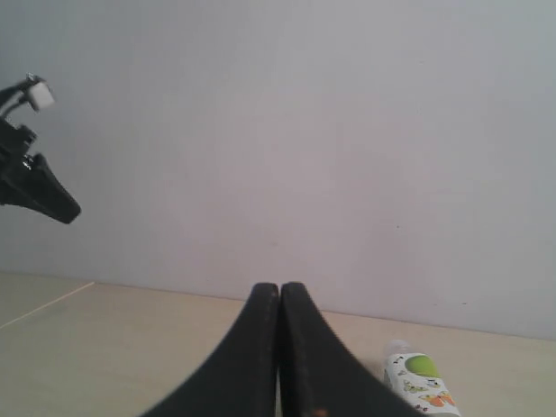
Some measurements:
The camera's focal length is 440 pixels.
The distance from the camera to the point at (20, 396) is 26 inches.
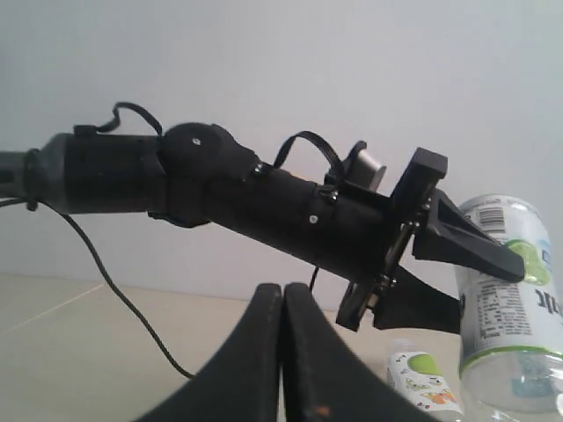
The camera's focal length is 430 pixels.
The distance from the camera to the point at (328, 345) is 3 inches.
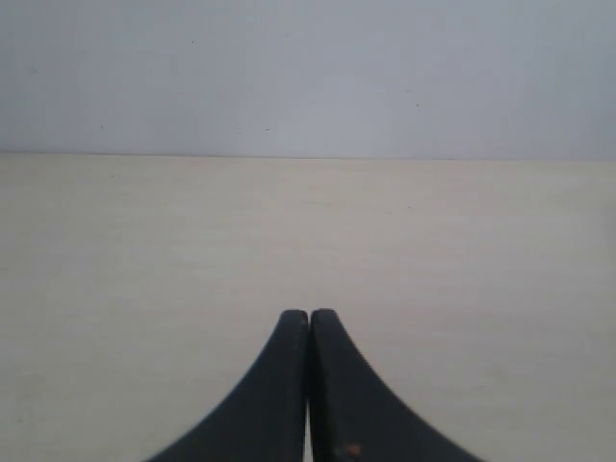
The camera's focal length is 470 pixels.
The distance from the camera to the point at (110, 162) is 27 inches.
